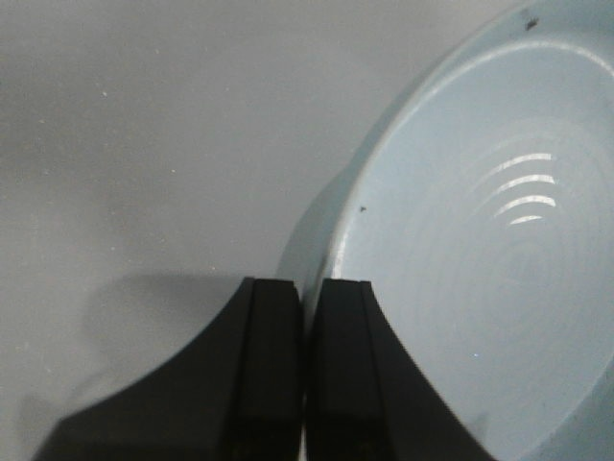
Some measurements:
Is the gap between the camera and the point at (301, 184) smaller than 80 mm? no
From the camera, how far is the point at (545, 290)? 168 mm
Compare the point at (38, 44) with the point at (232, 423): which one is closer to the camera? the point at (232, 423)
